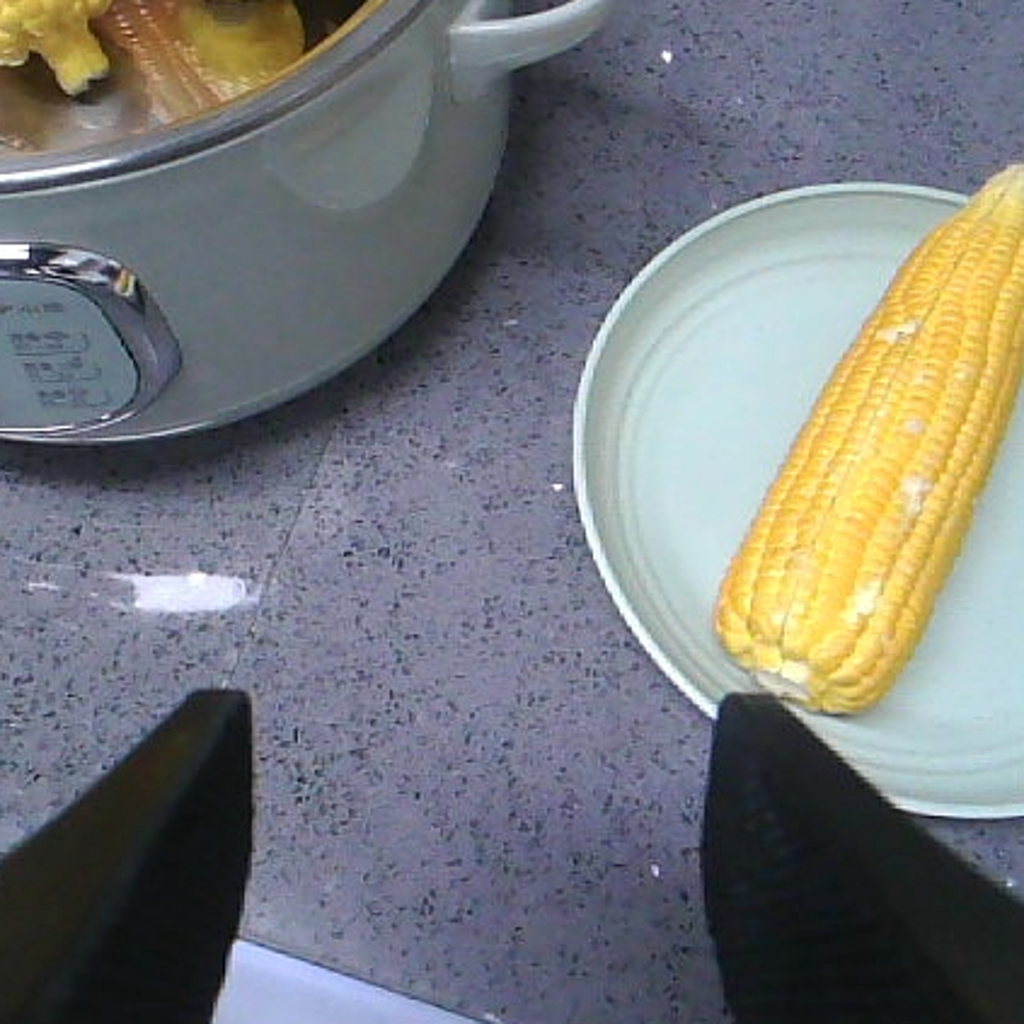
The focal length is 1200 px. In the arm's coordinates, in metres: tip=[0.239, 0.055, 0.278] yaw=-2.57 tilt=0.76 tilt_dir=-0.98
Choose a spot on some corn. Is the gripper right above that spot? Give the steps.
Corn: at (836, 577)
Going straight down, the gripper lands at: (481, 898)
Offset right in the picture ≈ 0.090 m
Offset up in the picture ≈ 0.077 m
Picture right, in the arm's axes = (cos(yaw), sin(yaw)) = (cos(-2.57), sin(-2.57)) = (-0.841, -0.541)
Picture up, in the arm's axes = (-sin(yaw), cos(yaw)) = (0.541, -0.841)
Move = offset right × picture right + offset up × picture up = 0.090 × (-0.841, -0.541) + 0.077 × (0.541, -0.841) = (-0.034, -0.113) m
New position = tip + move = (0.239, 0.055) + (-0.034, -0.113) = (0.205, -0.058) m
Distance to move = √((-0.034)² + (-0.113)²) = 0.118 m
Lined up (within 0.02 m)? 0.118 ≥ 0.02, so no
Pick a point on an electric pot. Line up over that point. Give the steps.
Electric pot: at (153, 282)
Going straight down, the gripper lands at: (481, 898)
Offset right in the picture ≈ -0.080 m
Offset up in the picture ≈ 0.131 m
Picture right, in the arm's axes = (cos(yaw), sin(yaw)) = (cos(-2.57), sin(-2.57)) = (-0.841, -0.541)
Picture up, in the arm's axes = (-sin(yaw), cos(yaw)) = (0.541, -0.841)
Move = offset right × picture right + offset up × picture up = -0.080 × (-0.841, -0.541) + 0.131 × (0.541, -0.841) = (0.138, -0.067) m
New position = tip + move = (0.239, 0.055) + (0.138, -0.067) = (0.377, -0.012) m
Distance to move = √(0.138² + (-0.067)²) = 0.153 m
Already lined up (within 0.02 m)? 0.153 ≥ 0.02, so no
